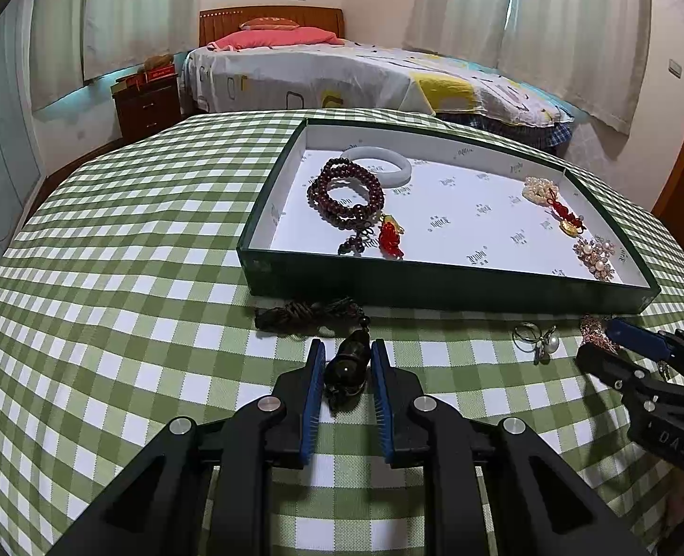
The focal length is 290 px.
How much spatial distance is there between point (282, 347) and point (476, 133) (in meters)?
0.537

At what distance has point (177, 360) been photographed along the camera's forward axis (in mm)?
124

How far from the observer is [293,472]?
9.6 cm

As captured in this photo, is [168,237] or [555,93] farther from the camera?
[555,93]

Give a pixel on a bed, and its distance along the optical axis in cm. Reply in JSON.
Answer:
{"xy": [348, 76], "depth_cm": 54.5}

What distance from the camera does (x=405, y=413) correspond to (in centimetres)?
7.6

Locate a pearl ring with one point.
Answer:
[540, 341]

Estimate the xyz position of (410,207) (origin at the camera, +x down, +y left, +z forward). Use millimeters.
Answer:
(-56, -54, 221)

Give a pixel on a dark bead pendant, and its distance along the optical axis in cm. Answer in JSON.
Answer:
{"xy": [348, 372], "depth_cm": 10.9}

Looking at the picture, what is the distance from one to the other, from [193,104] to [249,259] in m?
2.186

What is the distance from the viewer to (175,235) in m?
0.185

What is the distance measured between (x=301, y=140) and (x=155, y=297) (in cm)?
19.7

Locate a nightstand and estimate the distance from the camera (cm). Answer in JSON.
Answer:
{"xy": [148, 102], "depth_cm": 130.2}

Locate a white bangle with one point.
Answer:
(379, 165)

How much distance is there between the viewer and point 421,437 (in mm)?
67

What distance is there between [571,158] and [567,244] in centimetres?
166.1

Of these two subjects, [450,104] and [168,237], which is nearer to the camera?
[168,237]

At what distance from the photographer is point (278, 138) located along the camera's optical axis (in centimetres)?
31.4

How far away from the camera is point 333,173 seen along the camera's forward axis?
226 mm

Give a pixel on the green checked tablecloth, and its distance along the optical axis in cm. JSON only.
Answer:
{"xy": [112, 256], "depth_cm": 16.8}

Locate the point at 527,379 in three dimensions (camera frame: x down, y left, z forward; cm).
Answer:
(5.5, -9.9, 12.6)

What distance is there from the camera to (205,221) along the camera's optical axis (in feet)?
0.647

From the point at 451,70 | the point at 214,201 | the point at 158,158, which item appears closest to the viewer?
the point at 214,201
